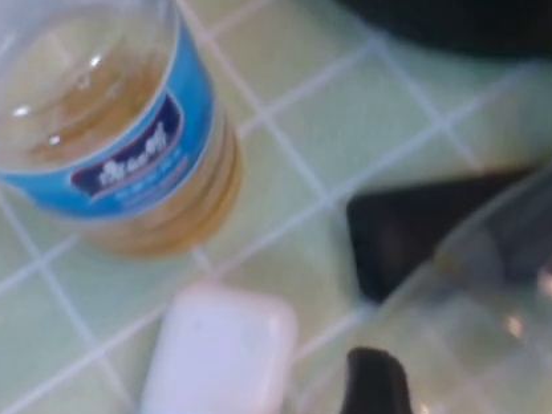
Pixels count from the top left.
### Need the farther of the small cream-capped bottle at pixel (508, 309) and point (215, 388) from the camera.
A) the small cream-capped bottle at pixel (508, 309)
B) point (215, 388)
B) point (215, 388)

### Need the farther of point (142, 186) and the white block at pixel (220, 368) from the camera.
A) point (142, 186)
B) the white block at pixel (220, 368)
B) the white block at pixel (220, 368)

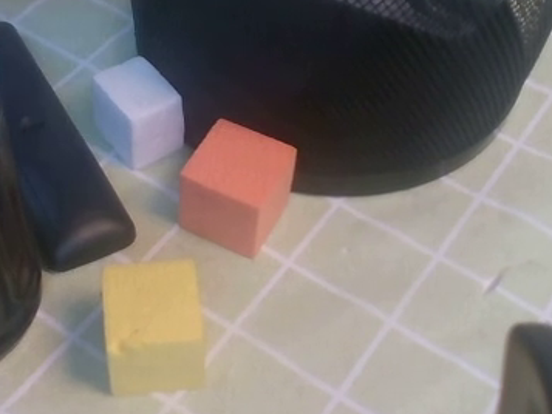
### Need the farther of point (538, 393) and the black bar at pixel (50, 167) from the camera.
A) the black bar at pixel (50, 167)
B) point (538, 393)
A) the black bar at pixel (50, 167)

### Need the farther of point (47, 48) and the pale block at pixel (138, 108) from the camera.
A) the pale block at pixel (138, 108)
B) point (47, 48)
B) point (47, 48)

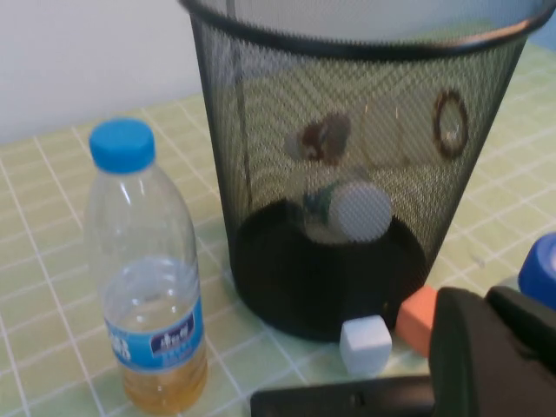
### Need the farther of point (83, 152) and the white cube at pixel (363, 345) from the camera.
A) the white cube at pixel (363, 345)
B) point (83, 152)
B) point (83, 152)

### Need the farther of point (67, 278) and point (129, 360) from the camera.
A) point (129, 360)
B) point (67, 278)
B) point (67, 278)

